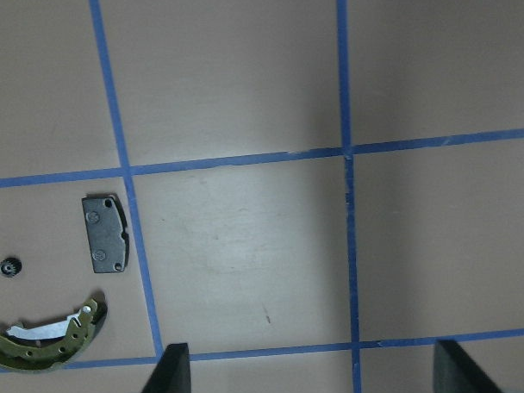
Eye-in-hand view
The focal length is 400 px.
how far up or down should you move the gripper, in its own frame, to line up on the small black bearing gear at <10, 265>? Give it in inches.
Move 1.7 inches down.
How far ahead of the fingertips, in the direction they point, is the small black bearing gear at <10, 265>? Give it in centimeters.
Still 29.3 centimeters.
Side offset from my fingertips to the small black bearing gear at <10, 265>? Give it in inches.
Estimate: 12.7 inches left.
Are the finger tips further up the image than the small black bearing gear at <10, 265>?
No.
